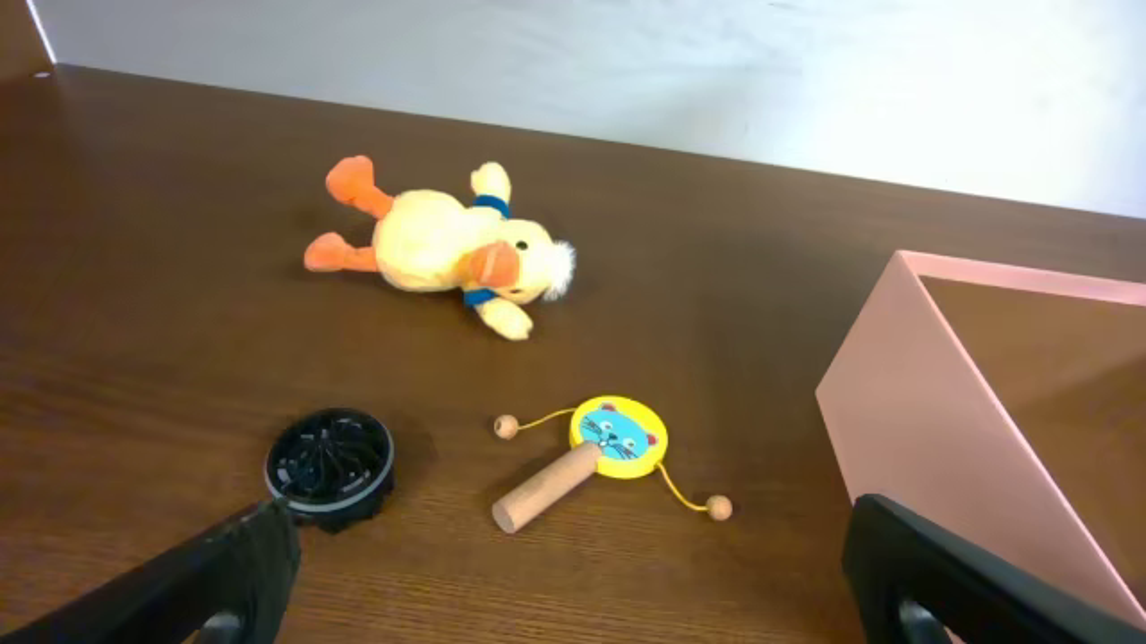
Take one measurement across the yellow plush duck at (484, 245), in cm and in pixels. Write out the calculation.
True size: about 15.3 cm
Opposite edges: (329, 191), (571, 275)
Size in pixels = sqrt((571 - 329)^2 + (275 - 191)^2) = 256 px
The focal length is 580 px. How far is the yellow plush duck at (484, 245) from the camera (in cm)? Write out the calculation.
Distance from the camera = focal length * true size / size in pixels = 580 * 15.3 / 256 = 34.7 cm
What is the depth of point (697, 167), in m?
0.575
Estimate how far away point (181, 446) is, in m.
0.265
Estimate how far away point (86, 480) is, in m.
0.246
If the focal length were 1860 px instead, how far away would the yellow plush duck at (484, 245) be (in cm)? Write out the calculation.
Distance from the camera = focal length * true size / size in pixels = 1860 * 15.3 / 256 = 111.2 cm
